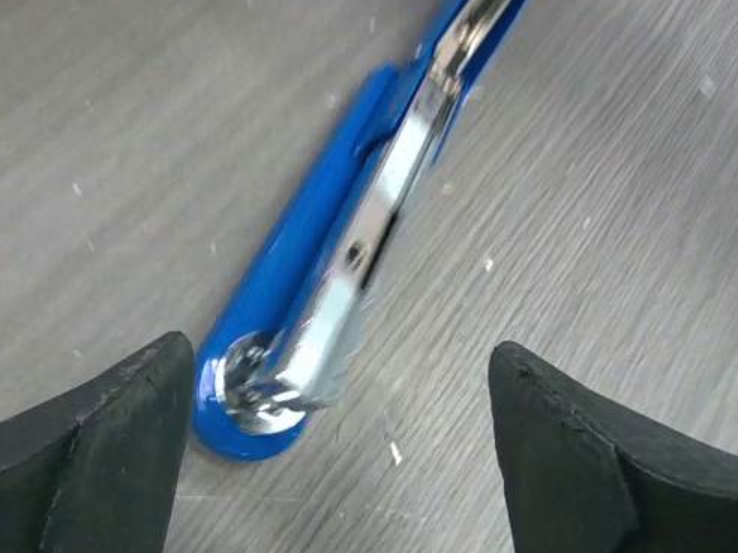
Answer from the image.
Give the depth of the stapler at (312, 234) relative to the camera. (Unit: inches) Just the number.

9

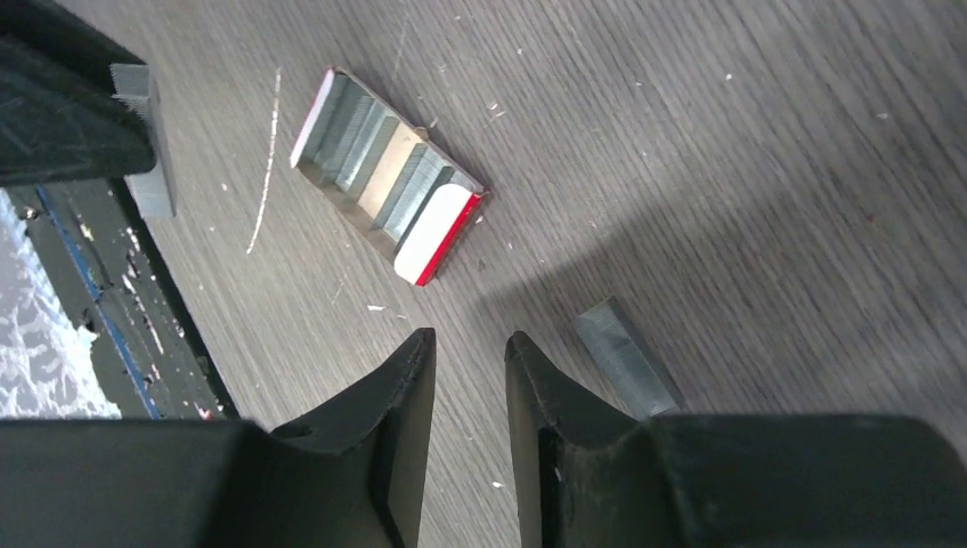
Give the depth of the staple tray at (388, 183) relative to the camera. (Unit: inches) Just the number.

6

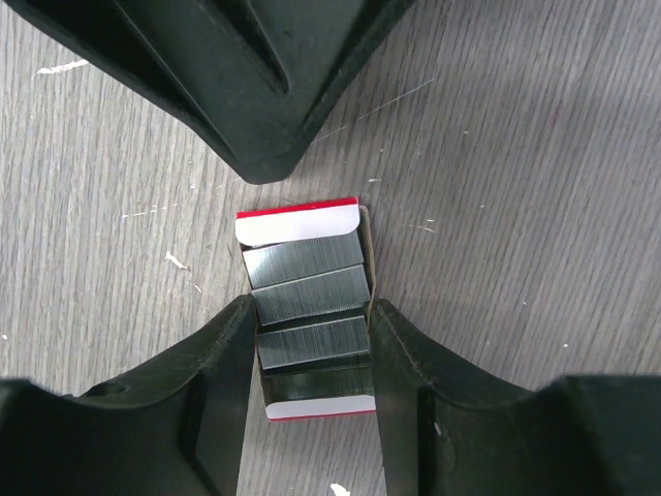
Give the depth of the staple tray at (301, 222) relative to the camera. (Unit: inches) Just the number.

5

